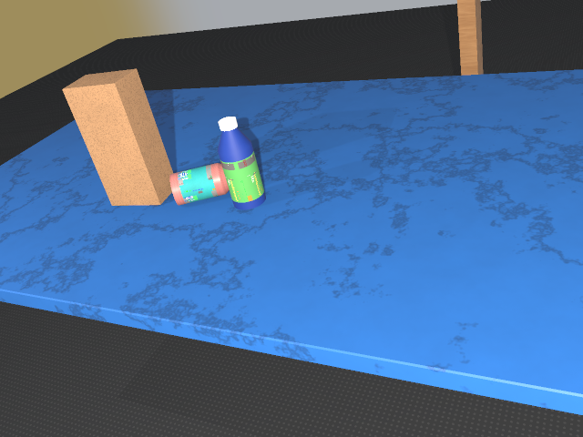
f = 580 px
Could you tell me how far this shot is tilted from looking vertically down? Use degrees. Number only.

59

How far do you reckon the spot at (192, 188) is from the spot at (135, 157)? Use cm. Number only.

11.9

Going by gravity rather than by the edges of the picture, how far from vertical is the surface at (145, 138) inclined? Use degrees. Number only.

0

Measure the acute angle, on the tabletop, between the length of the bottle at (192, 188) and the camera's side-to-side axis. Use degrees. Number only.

7

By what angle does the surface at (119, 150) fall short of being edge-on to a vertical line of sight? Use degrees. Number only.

0

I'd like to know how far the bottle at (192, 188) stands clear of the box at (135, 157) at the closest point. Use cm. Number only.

2.7

